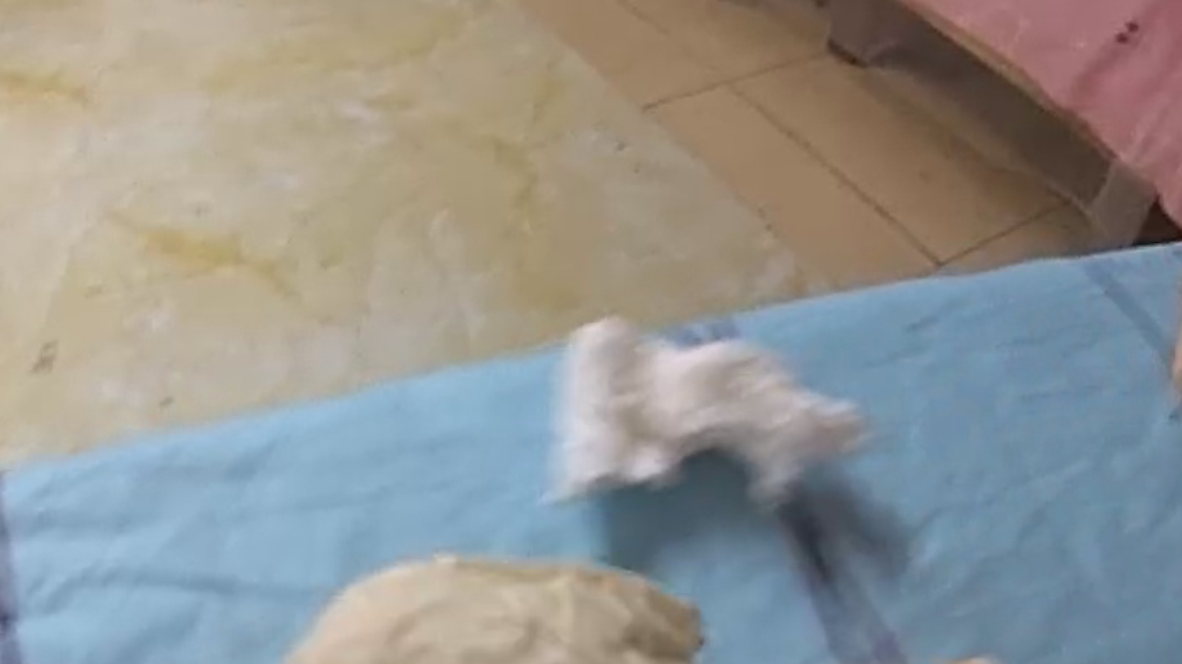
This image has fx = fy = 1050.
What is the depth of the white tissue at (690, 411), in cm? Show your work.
Actual size ≈ 7.6 cm
Opposite edges: (558, 409), (859, 414)
Size in pixels = sqrt((859 - 558)^2 + (414 - 409)^2) = 301 px
Distance from the camera = focal length * actual size / size in pixels = 1050 * 7.6 / 301 = 26.5 cm
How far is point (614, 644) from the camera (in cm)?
10.1
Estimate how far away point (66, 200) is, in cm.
142.5
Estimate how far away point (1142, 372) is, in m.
0.31
